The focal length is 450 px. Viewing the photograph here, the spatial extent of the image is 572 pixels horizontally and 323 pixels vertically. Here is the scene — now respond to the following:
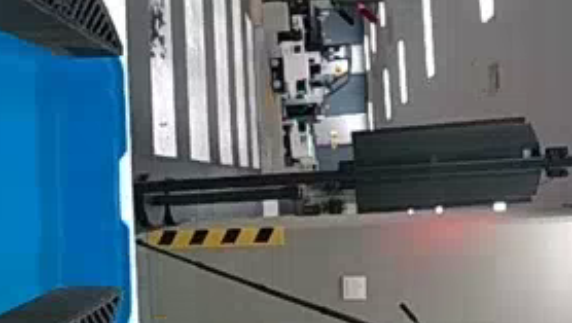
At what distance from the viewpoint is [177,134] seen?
320.7cm

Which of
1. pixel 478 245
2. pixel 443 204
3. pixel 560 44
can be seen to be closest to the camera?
pixel 443 204

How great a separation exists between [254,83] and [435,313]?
4.913 meters

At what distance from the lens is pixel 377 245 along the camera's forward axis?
2.460 m

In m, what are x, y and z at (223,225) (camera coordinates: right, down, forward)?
(-0.379, 0.385, 2.682)

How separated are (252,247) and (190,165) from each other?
118.9 cm

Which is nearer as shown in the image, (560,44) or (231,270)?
(231,270)

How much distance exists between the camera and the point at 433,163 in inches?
67.85

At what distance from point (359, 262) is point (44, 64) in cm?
219.3

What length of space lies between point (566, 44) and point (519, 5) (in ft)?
2.930

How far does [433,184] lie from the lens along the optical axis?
1771 mm

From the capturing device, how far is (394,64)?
7683 mm

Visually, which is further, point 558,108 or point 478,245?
point 558,108

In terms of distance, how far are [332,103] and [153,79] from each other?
18.702 feet

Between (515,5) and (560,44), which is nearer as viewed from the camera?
(560,44)

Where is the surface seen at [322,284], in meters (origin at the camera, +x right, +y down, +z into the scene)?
(0.199, 0.689, 2.480)

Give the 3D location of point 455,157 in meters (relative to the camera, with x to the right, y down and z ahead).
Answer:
(0.661, -0.015, 1.750)

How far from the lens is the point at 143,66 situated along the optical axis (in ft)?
8.650

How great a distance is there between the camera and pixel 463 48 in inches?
213.54

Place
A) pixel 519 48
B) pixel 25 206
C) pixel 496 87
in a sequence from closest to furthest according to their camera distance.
pixel 25 206, pixel 519 48, pixel 496 87

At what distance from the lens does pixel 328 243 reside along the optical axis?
2.491m

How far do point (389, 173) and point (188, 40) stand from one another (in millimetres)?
2310

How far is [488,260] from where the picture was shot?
2394 mm
